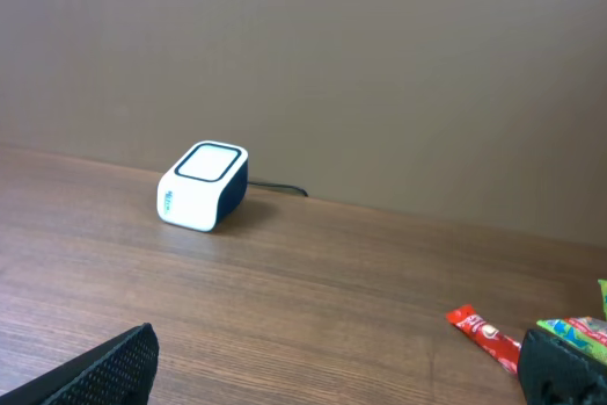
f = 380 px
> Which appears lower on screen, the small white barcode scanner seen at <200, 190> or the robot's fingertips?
The robot's fingertips
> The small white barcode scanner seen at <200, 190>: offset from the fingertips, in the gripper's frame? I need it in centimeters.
Left by 18 cm / down by 11 cm / forward by 37 cm
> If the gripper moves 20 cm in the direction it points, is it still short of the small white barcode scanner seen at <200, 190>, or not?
Yes
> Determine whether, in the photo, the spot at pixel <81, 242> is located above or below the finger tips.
Above
